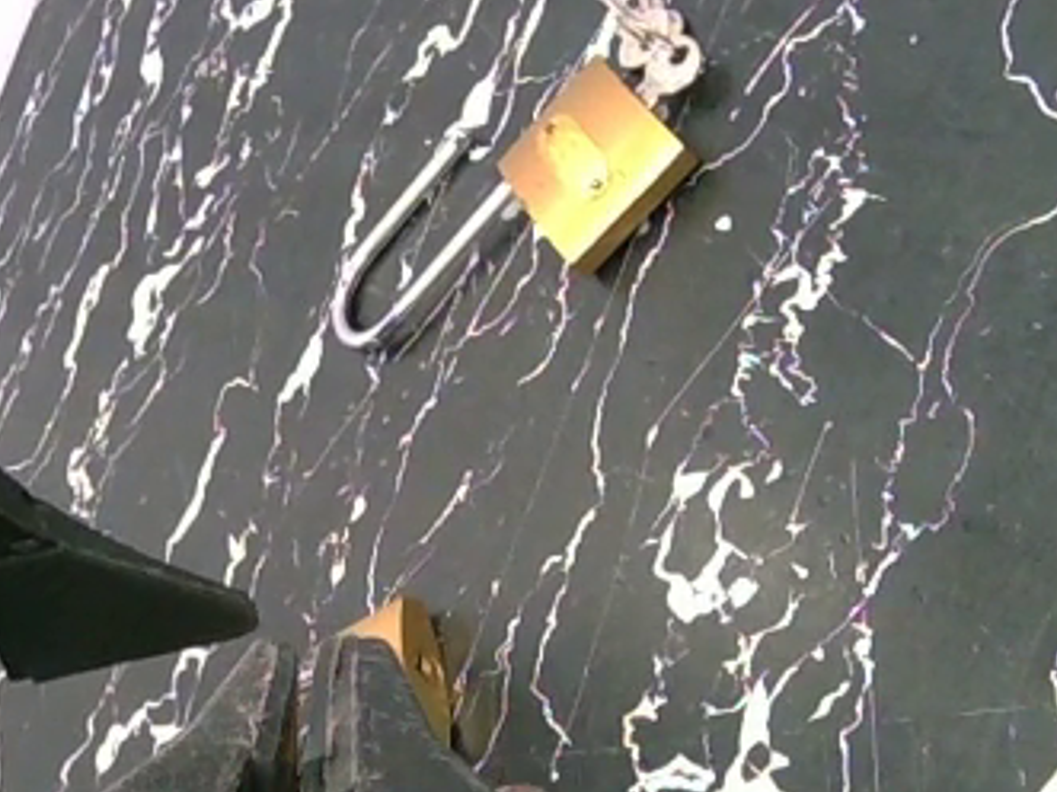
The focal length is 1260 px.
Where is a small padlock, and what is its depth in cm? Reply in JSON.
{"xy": [601, 161], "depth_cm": 35.7}
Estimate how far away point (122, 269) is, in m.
0.58
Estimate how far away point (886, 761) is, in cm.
27.1
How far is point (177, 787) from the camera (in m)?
0.10
